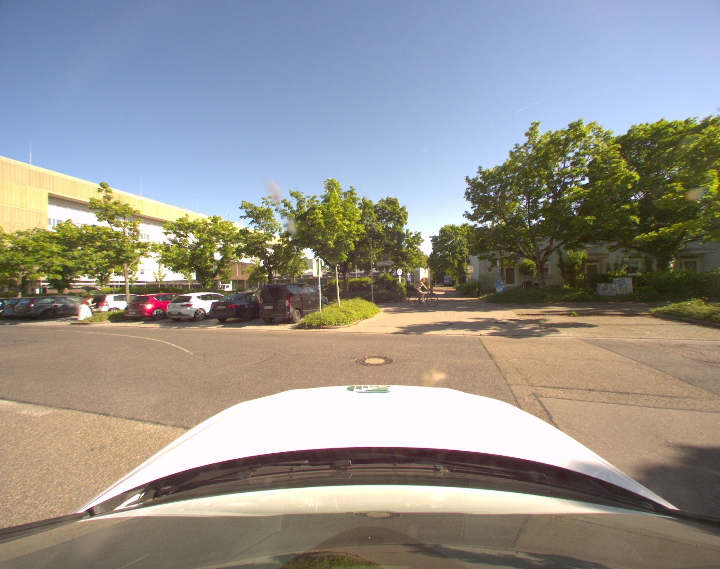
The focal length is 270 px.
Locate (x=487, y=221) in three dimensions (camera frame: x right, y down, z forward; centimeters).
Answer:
(839, -420, 1851)

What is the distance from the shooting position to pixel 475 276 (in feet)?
105

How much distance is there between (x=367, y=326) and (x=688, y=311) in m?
11.4

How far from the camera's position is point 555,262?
83.6 ft

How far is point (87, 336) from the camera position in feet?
34.1

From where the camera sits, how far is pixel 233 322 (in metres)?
13.3

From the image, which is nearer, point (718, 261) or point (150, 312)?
point (150, 312)

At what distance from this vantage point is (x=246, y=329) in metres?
11.1

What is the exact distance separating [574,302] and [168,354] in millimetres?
18872

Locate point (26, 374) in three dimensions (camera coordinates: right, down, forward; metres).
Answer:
(-6.69, 1.78, 5.33)

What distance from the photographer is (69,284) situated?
109 feet

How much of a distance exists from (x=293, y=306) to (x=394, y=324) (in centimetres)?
460

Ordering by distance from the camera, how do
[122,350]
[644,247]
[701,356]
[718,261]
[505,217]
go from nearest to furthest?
[701,356] → [122,350] → [505,217] → [644,247] → [718,261]

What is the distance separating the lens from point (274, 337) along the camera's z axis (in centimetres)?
875

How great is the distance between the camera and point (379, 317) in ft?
40.8

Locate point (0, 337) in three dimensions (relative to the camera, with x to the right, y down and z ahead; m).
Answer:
(-14.34, 2.11, 10.60)

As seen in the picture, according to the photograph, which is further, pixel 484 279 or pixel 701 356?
pixel 484 279

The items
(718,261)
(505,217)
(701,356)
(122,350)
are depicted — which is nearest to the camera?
(701,356)

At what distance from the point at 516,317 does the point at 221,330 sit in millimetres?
12122

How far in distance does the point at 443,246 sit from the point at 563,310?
37.0 meters

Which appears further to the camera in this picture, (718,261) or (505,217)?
(718,261)

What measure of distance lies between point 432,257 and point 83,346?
48.7m

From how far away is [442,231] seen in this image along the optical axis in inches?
1945
